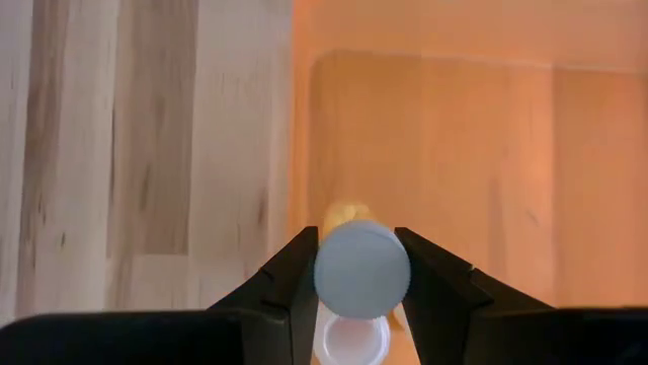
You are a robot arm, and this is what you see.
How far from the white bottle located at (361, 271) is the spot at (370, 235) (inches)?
Approx. 0.4 inches
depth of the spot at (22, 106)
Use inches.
Approx. 7.0 inches
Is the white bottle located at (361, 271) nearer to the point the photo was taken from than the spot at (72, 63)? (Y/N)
Y
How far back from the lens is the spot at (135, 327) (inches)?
Approx. 1.4 inches
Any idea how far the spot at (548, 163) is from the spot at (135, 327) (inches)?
Approx. 9.4 inches
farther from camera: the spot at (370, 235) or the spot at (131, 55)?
The spot at (131, 55)
